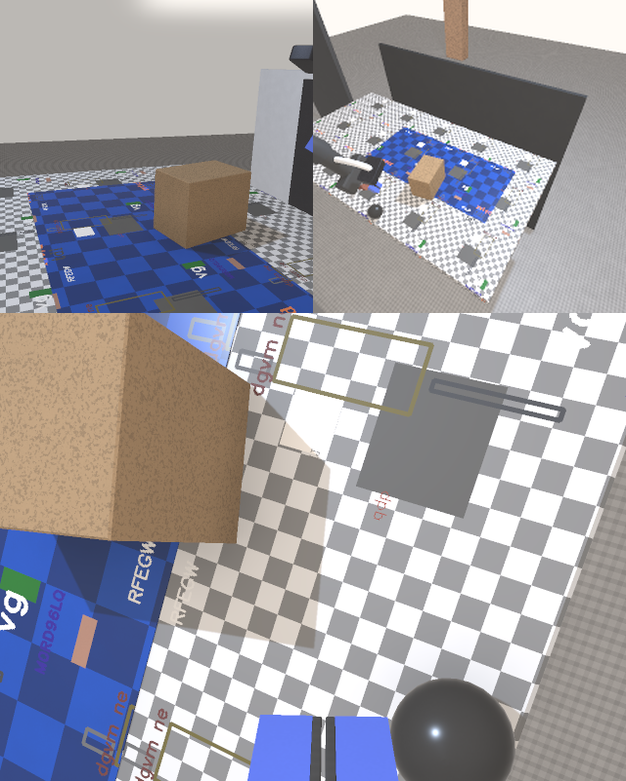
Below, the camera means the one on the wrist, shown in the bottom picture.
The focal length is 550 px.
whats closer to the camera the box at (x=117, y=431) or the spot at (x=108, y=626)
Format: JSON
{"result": "box at (x=117, y=431)"}
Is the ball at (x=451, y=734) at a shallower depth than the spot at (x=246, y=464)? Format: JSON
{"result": true}
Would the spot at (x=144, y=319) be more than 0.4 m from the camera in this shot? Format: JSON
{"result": false}
